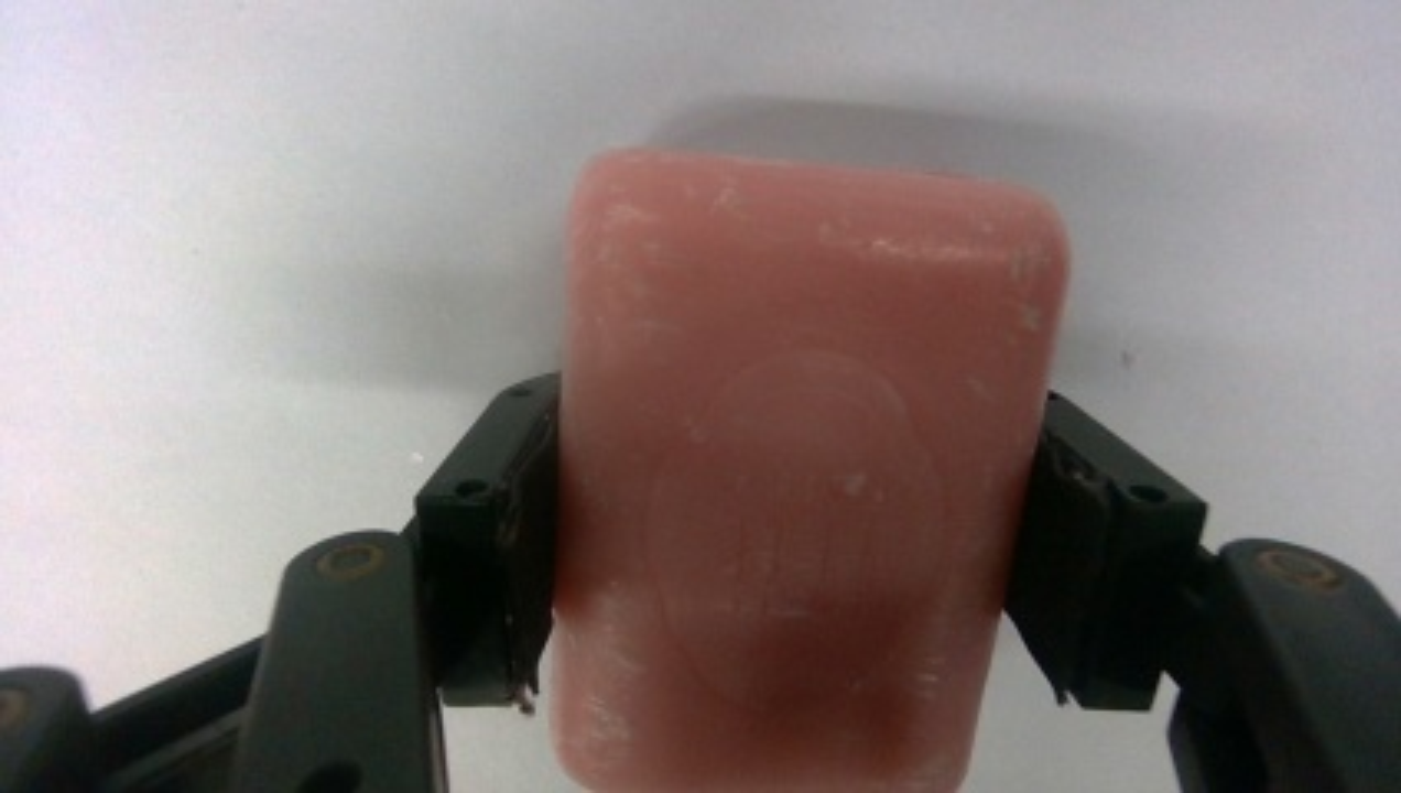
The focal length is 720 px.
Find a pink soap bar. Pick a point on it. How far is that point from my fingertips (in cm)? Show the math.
Where the fingertips would meet: at (755, 451), depth ≈ 11.2 cm
Pink soap bar: at (814, 305), depth ≈ 7.0 cm
Forward = object depth - fingertip depth = 7.0 - 11.2 = -4.2 cm
Right of the fingertips ≈ 0.2 cm
Down from the fingertips ≈ -1.7 cm
Straight-line distance = √(forward² + right² + down²) = √((-4.2)² + 0.2² + (-1.7)²) = 4.5 cm
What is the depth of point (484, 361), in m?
0.102
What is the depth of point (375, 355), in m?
0.101
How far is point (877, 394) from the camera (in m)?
0.072
